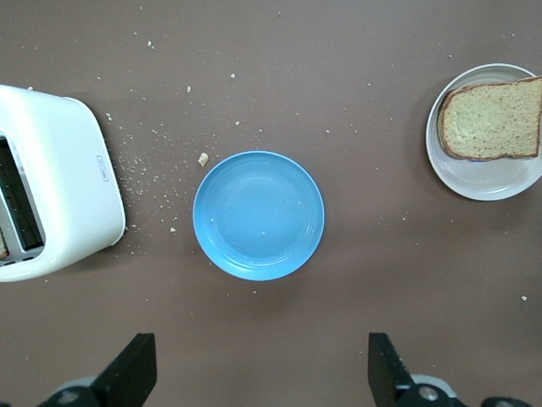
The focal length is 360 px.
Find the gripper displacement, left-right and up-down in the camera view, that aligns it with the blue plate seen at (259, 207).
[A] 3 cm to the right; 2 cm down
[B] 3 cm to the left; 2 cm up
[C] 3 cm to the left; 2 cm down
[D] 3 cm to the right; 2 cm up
B
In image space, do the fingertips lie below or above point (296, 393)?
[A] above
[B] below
A
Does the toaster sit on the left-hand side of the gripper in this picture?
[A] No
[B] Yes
B
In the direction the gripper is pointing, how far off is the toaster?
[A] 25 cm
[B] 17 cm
A
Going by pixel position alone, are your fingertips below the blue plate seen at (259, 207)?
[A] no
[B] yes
B
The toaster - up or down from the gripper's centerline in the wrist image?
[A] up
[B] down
A
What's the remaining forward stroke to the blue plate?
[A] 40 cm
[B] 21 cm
A
